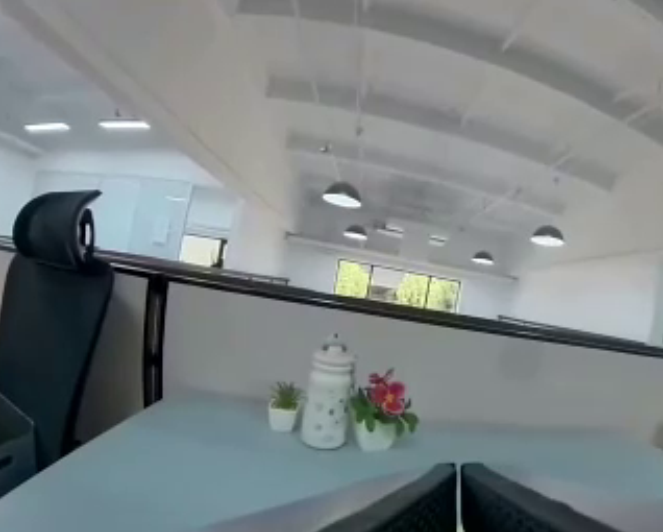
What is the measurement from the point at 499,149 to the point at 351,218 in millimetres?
3341

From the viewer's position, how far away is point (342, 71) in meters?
3.759

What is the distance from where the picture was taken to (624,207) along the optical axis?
3455mm

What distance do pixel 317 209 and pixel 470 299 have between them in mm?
3610

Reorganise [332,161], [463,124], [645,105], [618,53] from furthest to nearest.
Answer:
[332,161] → [463,124] → [645,105] → [618,53]

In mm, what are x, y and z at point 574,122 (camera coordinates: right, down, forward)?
(2843, -1977, 3029)

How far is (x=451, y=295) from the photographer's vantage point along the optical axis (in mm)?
5874

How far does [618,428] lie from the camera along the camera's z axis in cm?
57.1

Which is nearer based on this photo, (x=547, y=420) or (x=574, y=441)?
(x=574, y=441)

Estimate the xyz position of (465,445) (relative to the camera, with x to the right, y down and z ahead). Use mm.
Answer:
(248, 362, 524)

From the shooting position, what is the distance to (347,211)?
6651 millimetres

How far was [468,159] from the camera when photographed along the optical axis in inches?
181.24

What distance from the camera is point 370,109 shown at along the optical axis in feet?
13.660

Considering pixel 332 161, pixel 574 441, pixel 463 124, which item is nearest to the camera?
pixel 574 441

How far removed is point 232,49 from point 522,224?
5513mm

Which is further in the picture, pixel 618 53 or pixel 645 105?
pixel 645 105

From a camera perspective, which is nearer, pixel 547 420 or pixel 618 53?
pixel 547 420

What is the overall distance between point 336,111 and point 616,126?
3702 millimetres

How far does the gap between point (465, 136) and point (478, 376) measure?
13.843 ft

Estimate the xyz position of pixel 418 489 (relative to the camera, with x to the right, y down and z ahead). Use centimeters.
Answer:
(2.1, 6.6, 7.7)

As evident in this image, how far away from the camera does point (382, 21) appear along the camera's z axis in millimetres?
2823

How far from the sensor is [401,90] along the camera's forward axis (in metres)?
3.825

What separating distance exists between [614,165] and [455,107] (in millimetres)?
2600
